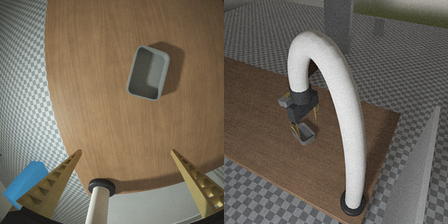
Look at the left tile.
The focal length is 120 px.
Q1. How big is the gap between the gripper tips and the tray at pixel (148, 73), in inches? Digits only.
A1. 7.4

